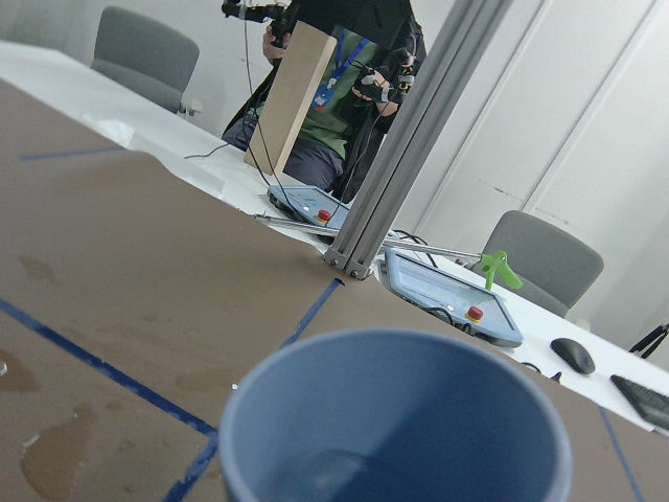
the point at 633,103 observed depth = 222 centimetres.
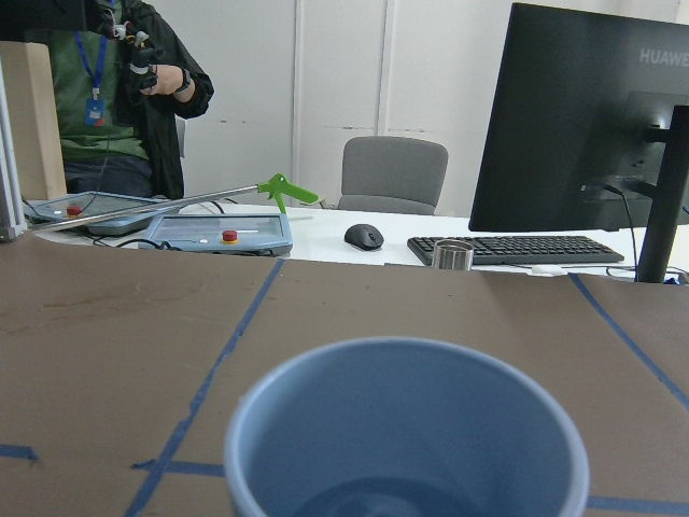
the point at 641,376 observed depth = 45 centimetres.
